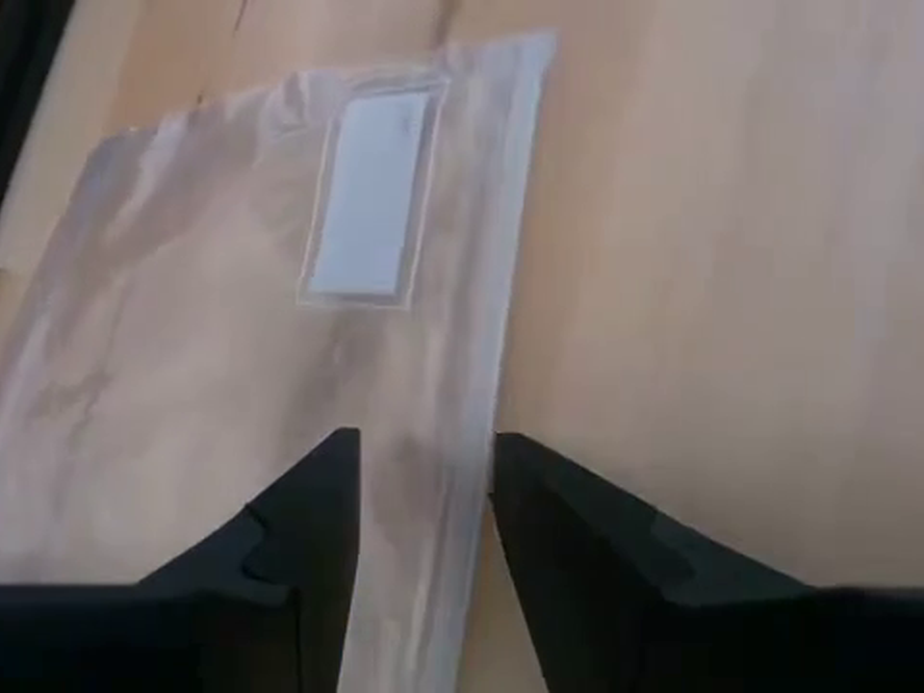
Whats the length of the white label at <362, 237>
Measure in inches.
~1.7 in
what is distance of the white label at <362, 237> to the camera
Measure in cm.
~12.8 cm
